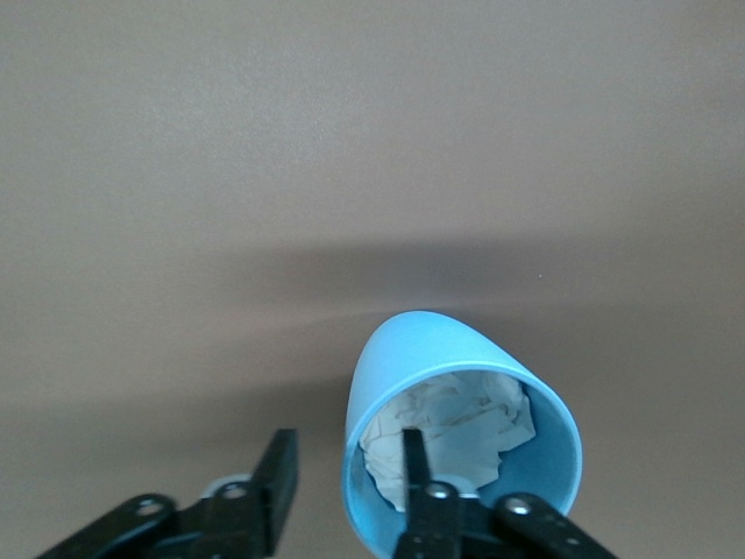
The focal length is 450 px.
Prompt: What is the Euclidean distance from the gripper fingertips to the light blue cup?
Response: 4.8 cm.

